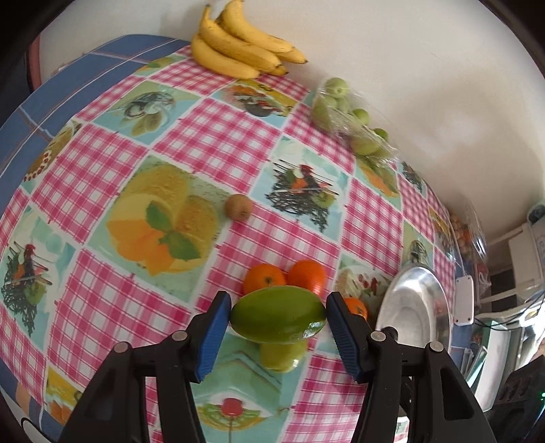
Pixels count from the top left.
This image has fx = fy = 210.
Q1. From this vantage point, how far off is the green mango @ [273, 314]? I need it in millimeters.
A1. 103 mm

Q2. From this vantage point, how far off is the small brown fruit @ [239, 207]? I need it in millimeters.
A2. 181 mm

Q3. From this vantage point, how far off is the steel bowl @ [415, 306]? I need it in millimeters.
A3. 266 mm

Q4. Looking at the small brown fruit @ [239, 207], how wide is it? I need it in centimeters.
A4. 2.5 cm

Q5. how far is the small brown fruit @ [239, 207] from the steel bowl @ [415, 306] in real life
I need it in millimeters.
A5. 298 mm

